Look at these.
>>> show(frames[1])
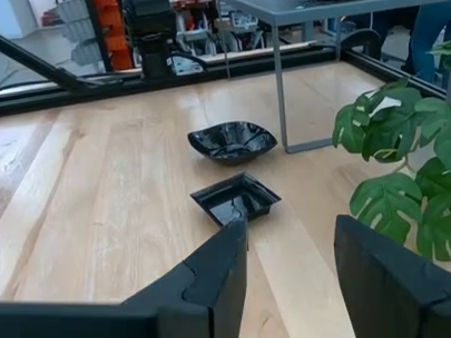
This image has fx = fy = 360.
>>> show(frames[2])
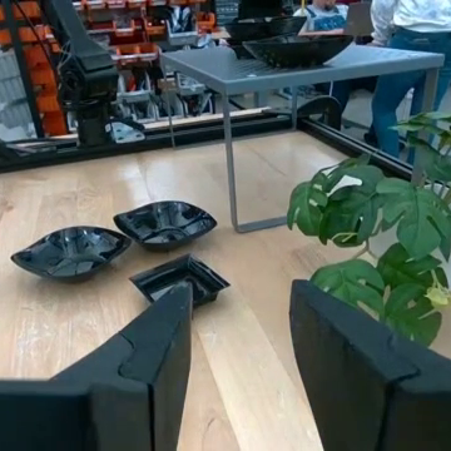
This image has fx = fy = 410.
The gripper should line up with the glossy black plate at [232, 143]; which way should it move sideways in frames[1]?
left
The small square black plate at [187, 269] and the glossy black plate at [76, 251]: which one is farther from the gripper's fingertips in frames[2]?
the glossy black plate
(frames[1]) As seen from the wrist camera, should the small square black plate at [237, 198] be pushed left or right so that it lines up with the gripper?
right
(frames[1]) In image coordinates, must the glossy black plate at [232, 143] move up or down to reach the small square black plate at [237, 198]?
down
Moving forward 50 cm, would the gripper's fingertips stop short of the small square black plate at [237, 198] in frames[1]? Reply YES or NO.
NO
